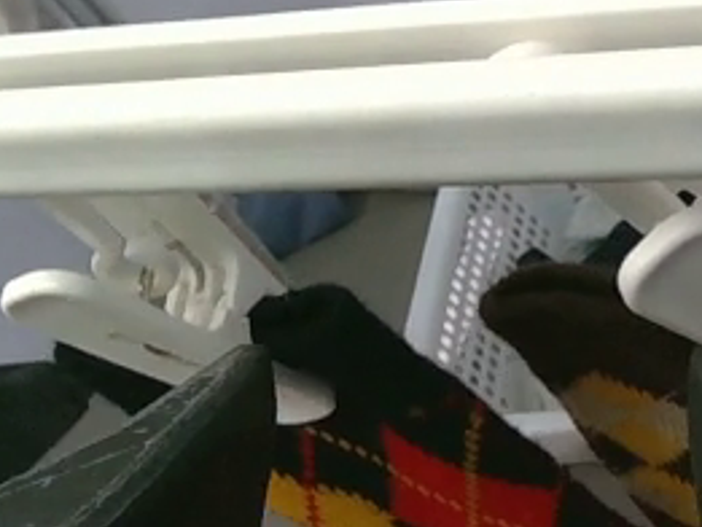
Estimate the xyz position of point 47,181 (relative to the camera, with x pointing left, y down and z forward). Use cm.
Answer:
(3.3, -0.9, 12.1)

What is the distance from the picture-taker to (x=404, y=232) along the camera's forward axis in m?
0.838

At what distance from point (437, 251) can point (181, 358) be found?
0.473 meters

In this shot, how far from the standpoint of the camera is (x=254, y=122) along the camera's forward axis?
0.109 metres

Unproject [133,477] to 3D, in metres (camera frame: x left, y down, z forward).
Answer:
(0.019, 0.019, 0.100)

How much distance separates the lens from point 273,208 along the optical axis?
871 mm

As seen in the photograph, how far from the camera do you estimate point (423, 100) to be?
10.3 cm

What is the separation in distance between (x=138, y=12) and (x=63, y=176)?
0.925m

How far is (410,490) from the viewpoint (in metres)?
0.189

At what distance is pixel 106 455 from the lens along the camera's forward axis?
107mm

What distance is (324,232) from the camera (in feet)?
2.894

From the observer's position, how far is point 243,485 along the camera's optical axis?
5.23 inches

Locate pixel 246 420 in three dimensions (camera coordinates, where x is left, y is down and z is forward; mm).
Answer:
(12, 19, 133)

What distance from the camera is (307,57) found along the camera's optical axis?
12.1 centimetres
